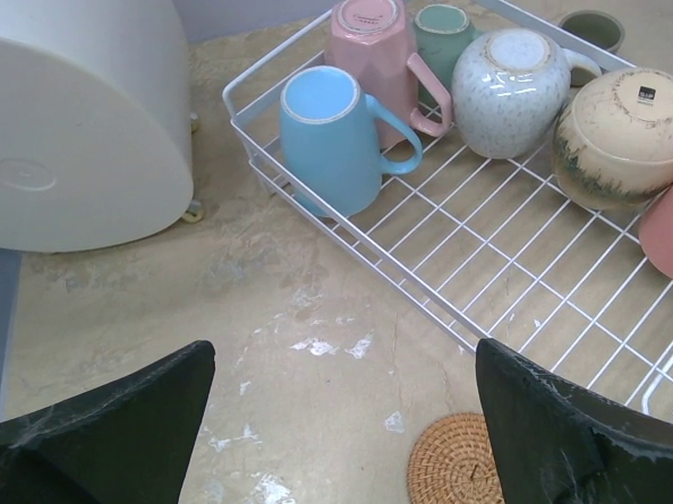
Q1. Project the fingertip-to-light blue cup near x=331, y=147 vector onto the approach axis: how long is it in cm? No need to be exact.
A1. The along-axis distance from the fingertips to the light blue cup near x=331, y=147 works out to 21 cm.

Q2. The pale pink faceted ceramic mug near x=371, y=44: how far in front of the fingers, along the direction the hand points in cm? No need to be exact.
A2. Counting only the direction the gripper points, the pale pink faceted ceramic mug near x=371, y=44 is ahead of the jaw tips by 27 cm.

Q3. Align with the light blue cup near x=331, y=147: left or right?
A3. The lateral correction needed for the light blue cup near x=331, y=147 is to the left.

Q4. Which way to the pale pink faceted ceramic mug near x=371, y=44 from the tool tip, left or right?
A4. With respect to the fingers, the pale pink faceted ceramic mug near x=371, y=44 is located on the right.

